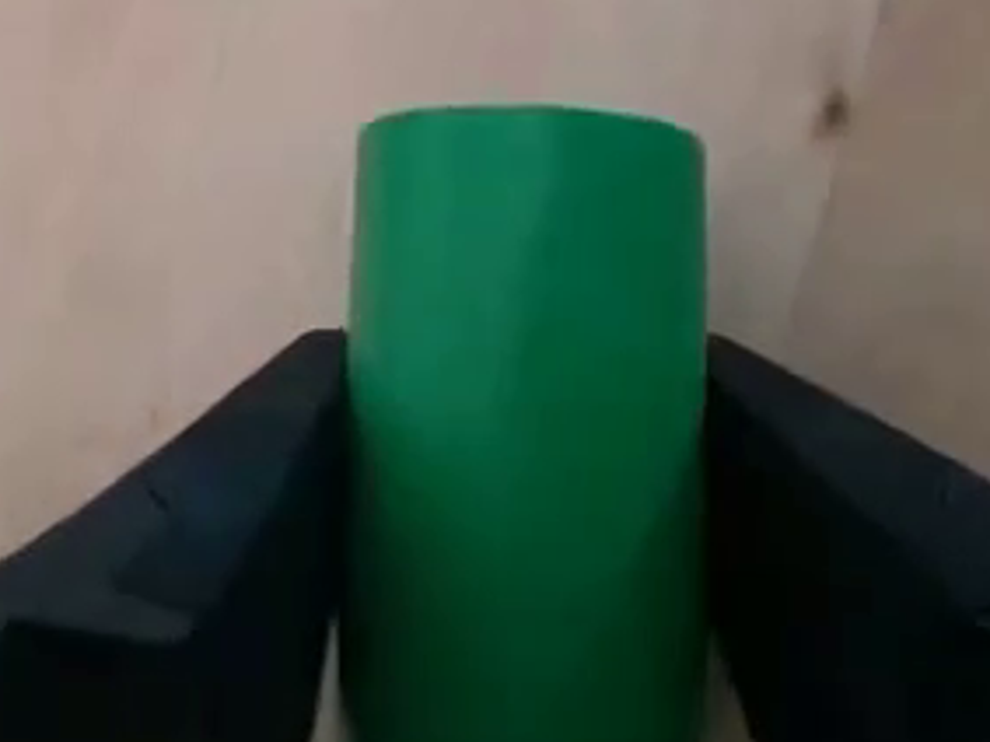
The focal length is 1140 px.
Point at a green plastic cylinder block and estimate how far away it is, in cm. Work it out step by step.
Location: (526, 404)
Edges: (351, 463), (701, 463)
Span in the image = 701 - 351 = 350 px
True span ≈ 2.7 cm
Depth = focal length * true span / span in the image = 1140 * 2.7 / 350 = 8.8 cm
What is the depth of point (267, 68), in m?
0.11
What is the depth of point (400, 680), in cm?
8.3
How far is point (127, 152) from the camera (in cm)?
10.7
